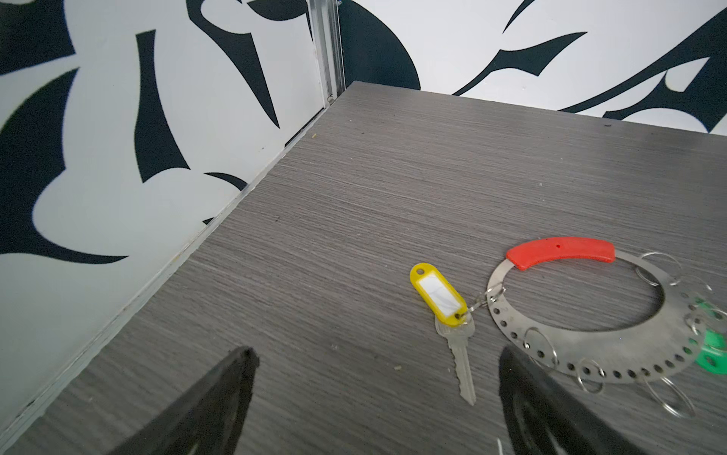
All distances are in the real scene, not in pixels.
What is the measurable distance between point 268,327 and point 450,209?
0.176 m

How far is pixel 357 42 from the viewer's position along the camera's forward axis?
1.381 ft

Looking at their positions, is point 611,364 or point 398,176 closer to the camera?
point 611,364

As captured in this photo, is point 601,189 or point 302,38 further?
point 302,38

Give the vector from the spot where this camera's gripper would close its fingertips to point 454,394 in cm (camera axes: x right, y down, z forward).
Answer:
(4.7, 4.3, 5.0)

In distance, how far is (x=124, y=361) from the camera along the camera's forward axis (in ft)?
0.528

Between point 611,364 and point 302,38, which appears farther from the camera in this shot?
point 302,38

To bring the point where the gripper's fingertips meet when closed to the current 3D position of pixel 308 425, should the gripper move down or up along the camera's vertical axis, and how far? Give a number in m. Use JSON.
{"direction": "down", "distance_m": 0.054}

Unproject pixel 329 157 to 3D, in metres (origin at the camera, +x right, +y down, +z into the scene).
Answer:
(-0.050, -0.066, 0.298)

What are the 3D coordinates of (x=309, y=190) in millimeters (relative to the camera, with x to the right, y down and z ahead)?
(-65, -26, 262)

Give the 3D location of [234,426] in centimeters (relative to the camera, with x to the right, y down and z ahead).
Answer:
(-4.6, 6.5, 8.5)

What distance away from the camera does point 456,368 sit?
0.152 m

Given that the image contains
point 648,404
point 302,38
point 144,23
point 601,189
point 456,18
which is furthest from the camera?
point 302,38

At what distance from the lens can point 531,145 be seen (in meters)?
0.300

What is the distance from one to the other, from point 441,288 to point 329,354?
87 mm

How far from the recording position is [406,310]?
0.579 ft

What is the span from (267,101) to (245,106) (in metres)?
0.040

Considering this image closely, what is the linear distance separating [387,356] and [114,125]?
27.0 cm

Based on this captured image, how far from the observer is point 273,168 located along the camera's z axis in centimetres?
28.5

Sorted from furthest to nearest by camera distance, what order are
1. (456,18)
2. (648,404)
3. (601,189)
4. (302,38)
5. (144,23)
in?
1. (302,38)
2. (456,18)
3. (601,189)
4. (144,23)
5. (648,404)

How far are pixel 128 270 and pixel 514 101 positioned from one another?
520 mm

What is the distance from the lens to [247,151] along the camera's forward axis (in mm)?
337

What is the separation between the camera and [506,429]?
0.134m

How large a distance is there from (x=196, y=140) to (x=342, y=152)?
0.512 feet

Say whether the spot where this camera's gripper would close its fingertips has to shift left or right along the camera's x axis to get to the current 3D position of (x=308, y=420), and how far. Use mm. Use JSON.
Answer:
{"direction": "left", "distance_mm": 34}

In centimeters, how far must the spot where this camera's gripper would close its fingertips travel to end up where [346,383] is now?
7.0

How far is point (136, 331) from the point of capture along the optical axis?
0.568 feet
